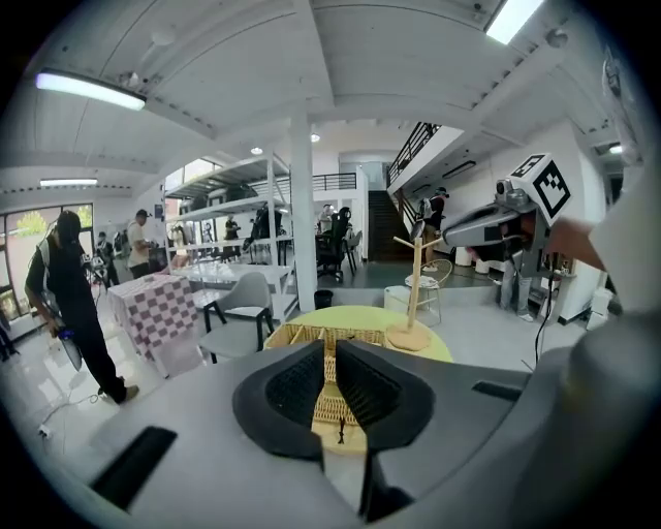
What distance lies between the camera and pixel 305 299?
6.686 ft

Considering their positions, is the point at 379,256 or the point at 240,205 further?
the point at 379,256

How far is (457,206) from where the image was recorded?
11.272 feet

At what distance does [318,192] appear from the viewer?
22.913ft

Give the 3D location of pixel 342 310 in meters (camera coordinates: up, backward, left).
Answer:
(-0.222, -0.720, -0.053)

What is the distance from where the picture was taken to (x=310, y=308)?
2.064 meters

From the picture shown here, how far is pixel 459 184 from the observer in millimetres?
3198

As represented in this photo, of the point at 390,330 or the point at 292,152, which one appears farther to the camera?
the point at 292,152

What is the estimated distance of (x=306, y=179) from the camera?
1.709 meters

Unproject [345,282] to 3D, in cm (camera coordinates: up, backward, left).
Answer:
(-28.6, -234.6, -21.7)

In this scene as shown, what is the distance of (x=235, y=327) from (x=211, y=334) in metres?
0.186

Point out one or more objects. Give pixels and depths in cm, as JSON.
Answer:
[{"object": "grey chair", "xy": [243, 301], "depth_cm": 110.8}, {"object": "wicker box", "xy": [309, 334], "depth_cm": 44.7}]

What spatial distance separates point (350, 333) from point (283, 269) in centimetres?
167.3

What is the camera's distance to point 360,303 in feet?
6.907

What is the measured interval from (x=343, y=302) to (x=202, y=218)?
2.505m

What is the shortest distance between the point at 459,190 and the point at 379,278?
11.483 feet

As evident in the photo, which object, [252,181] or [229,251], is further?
[229,251]

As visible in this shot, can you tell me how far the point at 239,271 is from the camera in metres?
1.843
